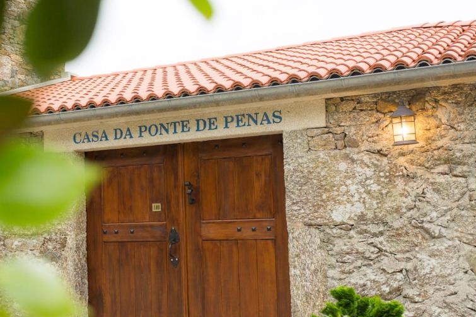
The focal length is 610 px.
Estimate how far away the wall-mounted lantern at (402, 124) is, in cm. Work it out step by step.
Endpoints: (402, 103), (405, 144)
True size: about 33.6 cm
Size in the image = sqrt((405 - 402)^2 + (144 - 103)^2) = 41 px
Depth = focal length * true size / size in the image = 610 * 33.6 / 41 = 499.9 cm
